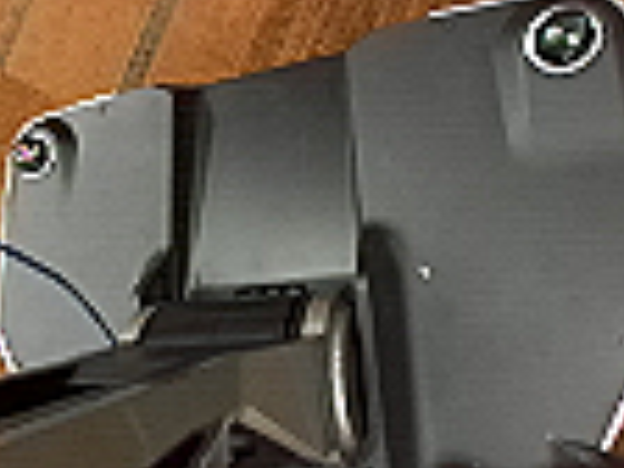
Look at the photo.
Input: Tell me the distance between the surface at [515, 30] and the surface at [465, 236].
Output: roughly 171 millimeters
Input: between the surface at [303, 30] and the surface at [465, 236] which is further from camera
Output: the surface at [303, 30]
Input: Any idea how far the surface at [565, 303] is from the surface at [52, 208]?
Output: roughly 511 millimeters
Input: Which one is closer up, the surface at [52, 208] or the surface at [465, 41]?
Output: the surface at [465, 41]
Input: Measure the straight-line distance from the surface at [303, 30] to the surface at [247, 147].
Output: roughly 322 millimeters
Input: Out of the surface at [565, 303] and the surface at [247, 147], which one is the farther away?
Output: the surface at [247, 147]
